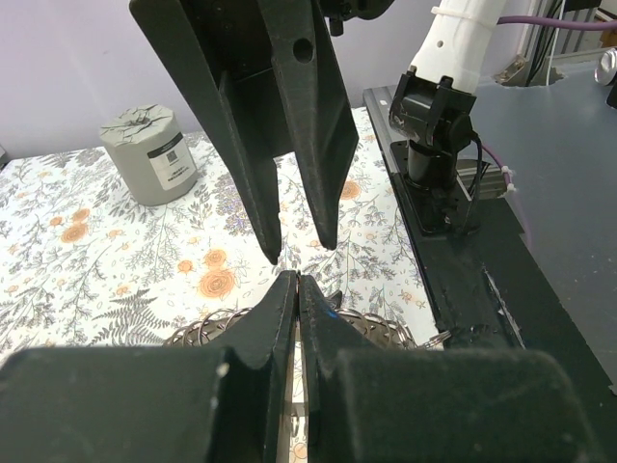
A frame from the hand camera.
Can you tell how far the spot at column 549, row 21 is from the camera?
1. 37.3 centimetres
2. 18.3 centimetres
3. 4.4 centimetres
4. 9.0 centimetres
1

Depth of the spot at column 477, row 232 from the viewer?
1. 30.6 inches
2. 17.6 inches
2

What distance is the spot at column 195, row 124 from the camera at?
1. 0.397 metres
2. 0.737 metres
2

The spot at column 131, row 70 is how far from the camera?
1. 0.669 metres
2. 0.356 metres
1

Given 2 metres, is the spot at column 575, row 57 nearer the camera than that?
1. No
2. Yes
2

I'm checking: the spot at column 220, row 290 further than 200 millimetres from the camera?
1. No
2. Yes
2

